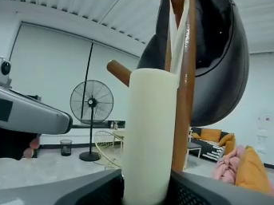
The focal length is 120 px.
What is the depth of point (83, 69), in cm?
250.0
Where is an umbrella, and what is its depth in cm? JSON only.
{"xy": [149, 139], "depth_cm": 8.1}
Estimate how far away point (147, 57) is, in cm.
16.6
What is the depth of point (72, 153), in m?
2.041
